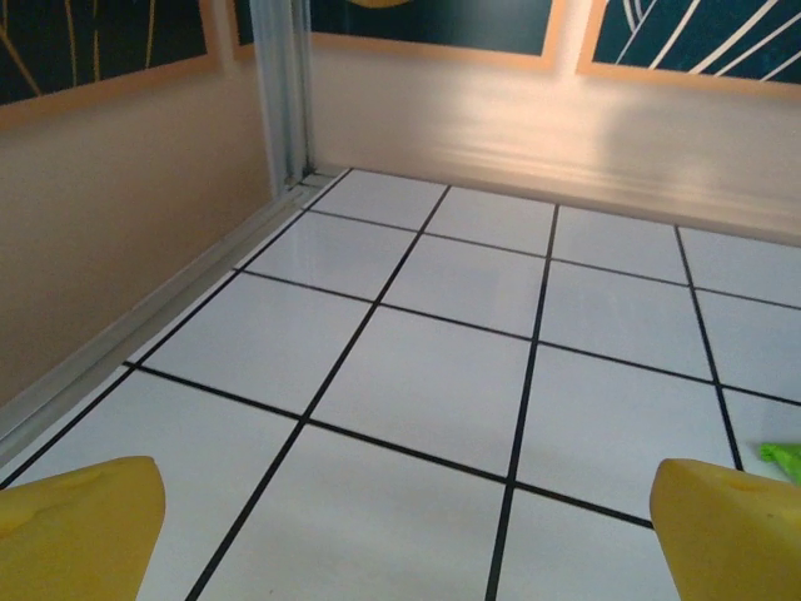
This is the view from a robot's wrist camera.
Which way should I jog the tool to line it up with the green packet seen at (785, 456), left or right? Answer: Pretty sure it's right.
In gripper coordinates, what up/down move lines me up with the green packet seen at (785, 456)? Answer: It's 8.8 cm down.
